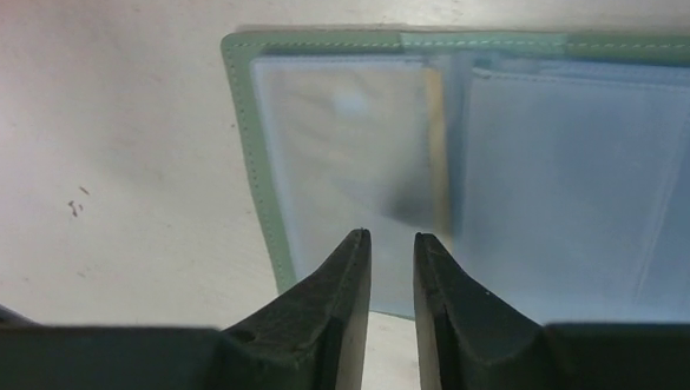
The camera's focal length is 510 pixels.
**Question:** Checking: how far is the point at [127, 174] from the point at [283, 322]? Answer in mm. Return JSON.
**Answer:** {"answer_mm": 160}

**Question:** Please report the distance between the lens and the point at [550, 124]. Answer in mm. Return JSON.
**Answer:** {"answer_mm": 129}

**Question:** does the point at [557, 6] sit closer to the lens than the point at [191, 120] does
Return JSON.
**Answer:** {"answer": true}

**Question:** what is distance between the point at [550, 124] and the point at [72, 67]
Answer in mm. Return JSON.
**Answer:** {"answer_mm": 173}

